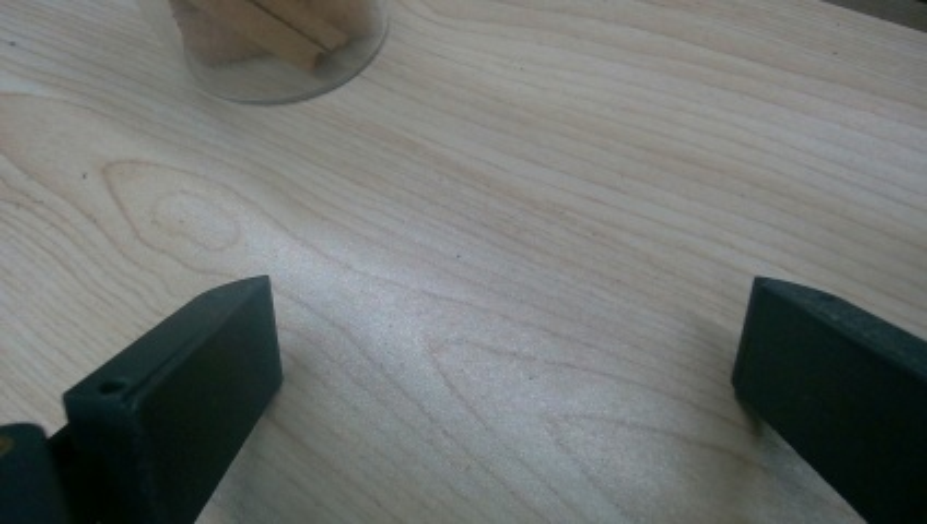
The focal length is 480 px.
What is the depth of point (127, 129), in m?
0.15
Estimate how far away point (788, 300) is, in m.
0.08
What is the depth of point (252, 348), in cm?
8.0
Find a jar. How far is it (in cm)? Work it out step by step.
Pixel: (272, 51)
Edge pixels: (178, 52), (374, 52)
Size in pixels = 374 − 178 = 196 px
Actual size ≈ 6.1 cm
Depth = focal length × actual size / size in pixels = 480 × 6.1 / 196 = 14.9 cm
